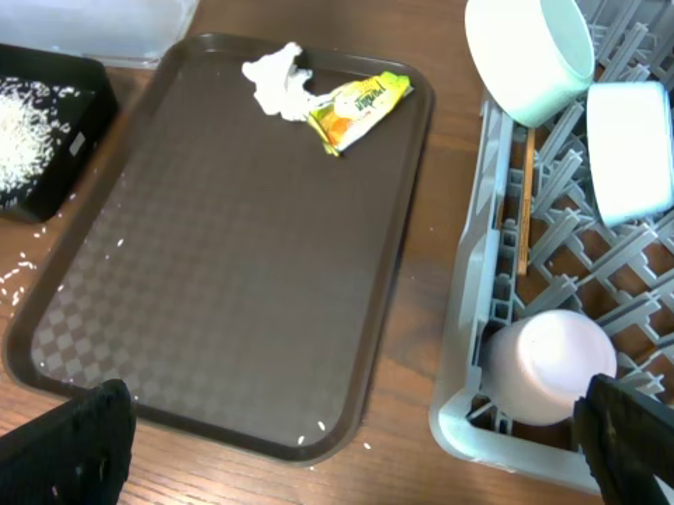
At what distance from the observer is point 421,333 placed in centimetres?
37.6

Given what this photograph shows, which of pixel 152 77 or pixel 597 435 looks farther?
pixel 152 77

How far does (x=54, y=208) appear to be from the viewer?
1.439 feet

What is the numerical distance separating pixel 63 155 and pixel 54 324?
161 millimetres

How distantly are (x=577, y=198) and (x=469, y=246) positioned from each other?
0.410 ft

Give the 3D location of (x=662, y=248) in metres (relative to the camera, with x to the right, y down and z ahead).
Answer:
(0.283, -0.003, 0.386)

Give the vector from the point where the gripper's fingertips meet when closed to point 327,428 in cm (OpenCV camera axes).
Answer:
(-0.9, 10.0, 25.2)

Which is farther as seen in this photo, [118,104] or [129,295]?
[118,104]

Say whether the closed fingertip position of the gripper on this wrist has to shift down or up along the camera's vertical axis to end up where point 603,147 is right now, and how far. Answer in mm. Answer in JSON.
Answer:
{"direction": "up", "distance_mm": 109}

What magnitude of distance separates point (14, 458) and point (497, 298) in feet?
1.154

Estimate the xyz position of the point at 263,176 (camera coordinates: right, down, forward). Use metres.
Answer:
(-0.071, -0.075, 0.446)

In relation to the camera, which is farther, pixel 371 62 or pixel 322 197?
pixel 371 62

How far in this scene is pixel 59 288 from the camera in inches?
16.00

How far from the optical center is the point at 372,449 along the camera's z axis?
0.340 meters

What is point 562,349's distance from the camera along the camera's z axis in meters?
0.266

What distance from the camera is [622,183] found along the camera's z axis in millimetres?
313

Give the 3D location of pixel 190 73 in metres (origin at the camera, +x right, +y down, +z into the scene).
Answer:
(-0.163, -0.200, 0.510)

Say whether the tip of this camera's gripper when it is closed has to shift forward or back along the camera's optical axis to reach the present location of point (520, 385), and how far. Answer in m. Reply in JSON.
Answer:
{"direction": "forward", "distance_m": 0.179}

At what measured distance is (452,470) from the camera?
33.2cm

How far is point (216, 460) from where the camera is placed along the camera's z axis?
0.342 m

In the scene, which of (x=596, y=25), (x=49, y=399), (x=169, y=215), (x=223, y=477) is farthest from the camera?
(x=596, y=25)

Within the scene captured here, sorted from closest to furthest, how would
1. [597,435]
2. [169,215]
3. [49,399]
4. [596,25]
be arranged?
[597,435] < [49,399] < [169,215] < [596,25]

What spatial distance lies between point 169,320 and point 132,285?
5.0 cm

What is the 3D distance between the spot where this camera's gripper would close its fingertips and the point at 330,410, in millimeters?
272

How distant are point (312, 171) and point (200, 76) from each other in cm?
18.4

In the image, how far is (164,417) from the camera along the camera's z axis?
355mm

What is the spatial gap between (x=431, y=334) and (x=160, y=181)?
11.62 inches
